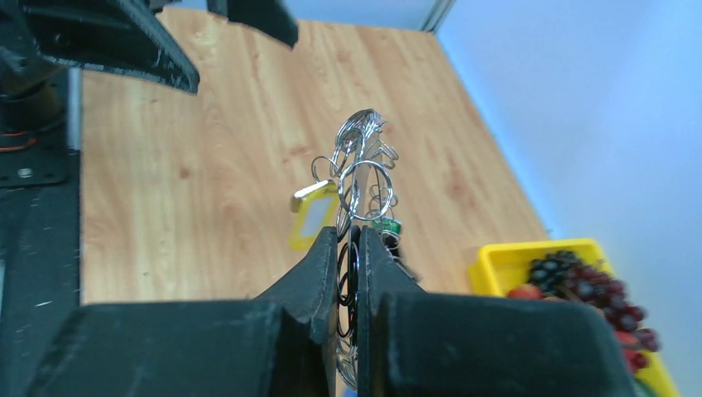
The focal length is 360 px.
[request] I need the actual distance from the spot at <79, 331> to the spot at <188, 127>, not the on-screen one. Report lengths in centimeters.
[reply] 53.3 cm
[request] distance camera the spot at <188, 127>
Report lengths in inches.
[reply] 20.2 in
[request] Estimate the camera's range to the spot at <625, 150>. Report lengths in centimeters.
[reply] 54.8 cm
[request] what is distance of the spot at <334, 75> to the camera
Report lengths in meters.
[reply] 0.670 m
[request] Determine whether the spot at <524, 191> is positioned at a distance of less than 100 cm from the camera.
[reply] yes
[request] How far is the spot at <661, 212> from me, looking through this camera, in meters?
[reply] 0.516 m
